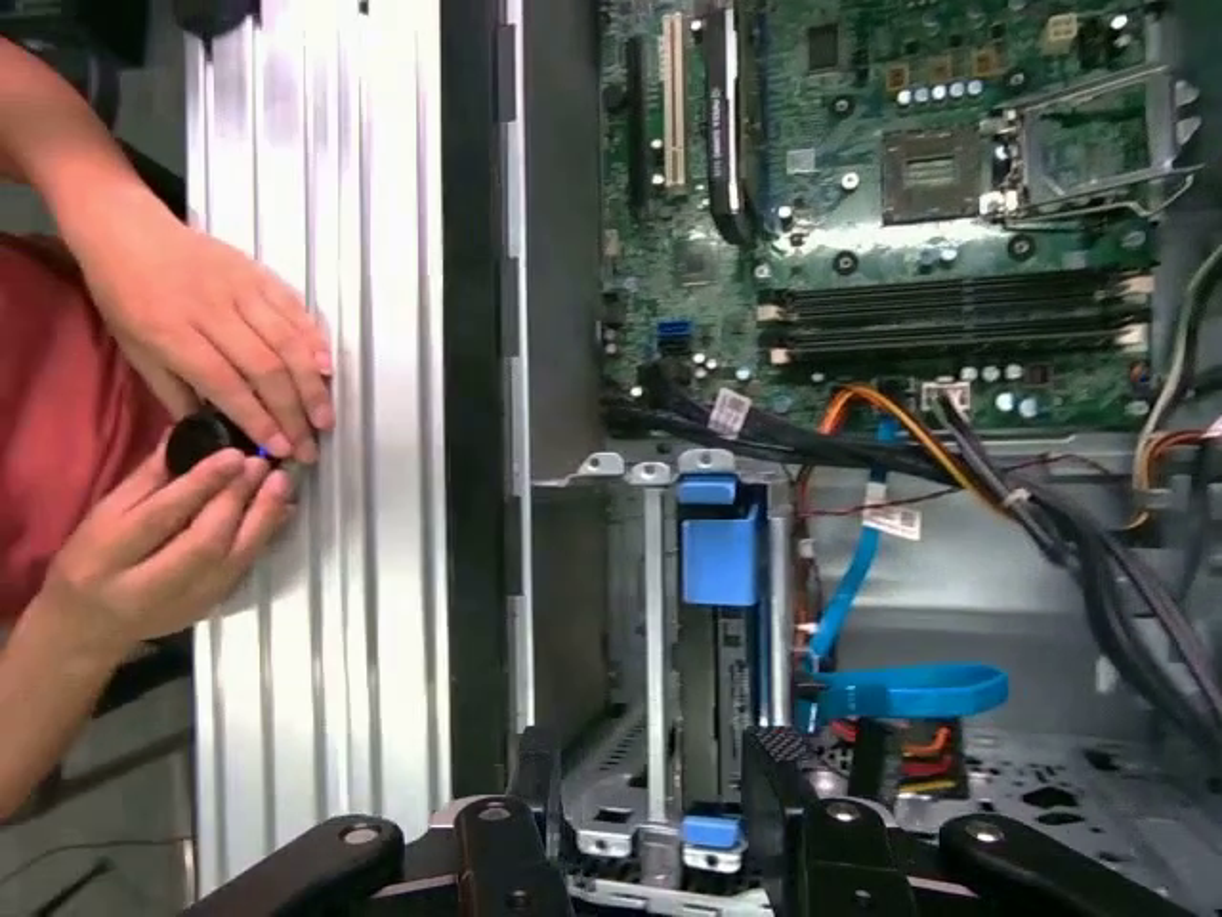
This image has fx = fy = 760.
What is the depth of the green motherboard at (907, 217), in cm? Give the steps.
True span ≈ 24.7 cm
Opposite edges: (604, 217), (1156, 217)
Span in the image = 1156 - 604 = 552 px
Distance = focal length · true span / span in the image = 760 · 24.7 / 552 = 34.0 cm
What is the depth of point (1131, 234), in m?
0.318
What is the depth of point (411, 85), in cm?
45.1
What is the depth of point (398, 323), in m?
0.452
